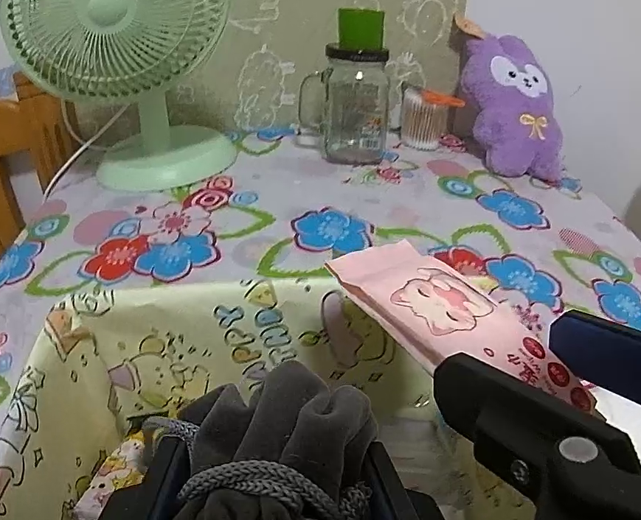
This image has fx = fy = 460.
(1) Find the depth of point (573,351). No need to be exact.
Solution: 5 inches
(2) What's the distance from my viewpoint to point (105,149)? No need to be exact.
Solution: 20 inches
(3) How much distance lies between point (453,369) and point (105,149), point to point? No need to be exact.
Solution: 21 inches
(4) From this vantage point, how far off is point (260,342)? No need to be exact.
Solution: 8 inches
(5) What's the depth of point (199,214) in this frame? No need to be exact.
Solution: 17 inches
